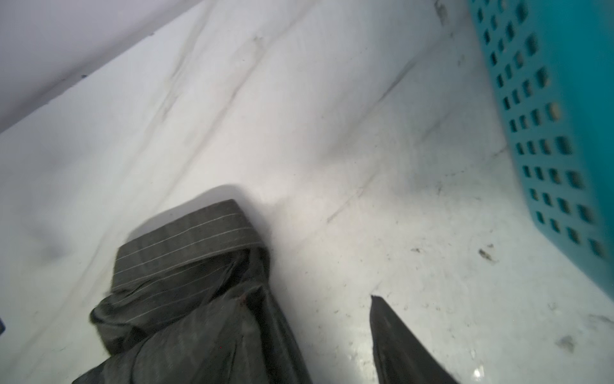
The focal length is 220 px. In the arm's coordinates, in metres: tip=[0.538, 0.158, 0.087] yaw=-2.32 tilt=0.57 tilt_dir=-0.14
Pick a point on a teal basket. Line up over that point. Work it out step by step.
Teal basket: at (547, 42)
Where the gripper would land: (332, 261)
Offset right in the picture ≈ 0.083 m
Offset up in the picture ≈ 0.093 m
Picture right, in the arm's axes = (cos(yaw), sin(yaw)) = (cos(-2.32), sin(-2.32)) = (-0.681, -0.732)
Picture up, in the arm's axes = (-sin(yaw), cos(yaw)) = (0.732, -0.681)
Move = offset right · picture right + offset up · picture up = 0.083 · (-0.681, -0.732) + 0.093 · (0.732, -0.681) = (0.012, -0.124) m
Goal = tip + move = (0.538, 0.158) + (0.012, -0.124) = (0.550, 0.034) m
Length of the move = √(0.012² + (-0.124)²) = 0.125 m
Lined up to begin with (within 0.02 m)? 0.125 ≥ 0.02, so no
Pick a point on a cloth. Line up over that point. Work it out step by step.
Cloth: at (188, 320)
Where the gripper would land: (332, 261)
Offset right in the picture ≈ -0.103 m
Offset up in the picture ≈ -0.044 m
Picture right, in the arm's axes = (cos(yaw), sin(yaw)) = (cos(-2.32), sin(-2.32)) = (-0.681, -0.732)
Picture up, in the arm's axes = (-sin(yaw), cos(yaw)) = (0.732, -0.681)
Move = offset right · picture right + offset up · picture up = -0.103 · (-0.681, -0.732) + (-0.044) · (0.732, -0.681) = (0.038, 0.105) m
Goal = tip + move = (0.538, 0.158) + (0.038, 0.105) = (0.576, 0.263) m
Length of the move = √(0.038² + 0.105²) = 0.112 m
Lined up to begin with (within 0.02 m)? 0.112 ≥ 0.02, so no
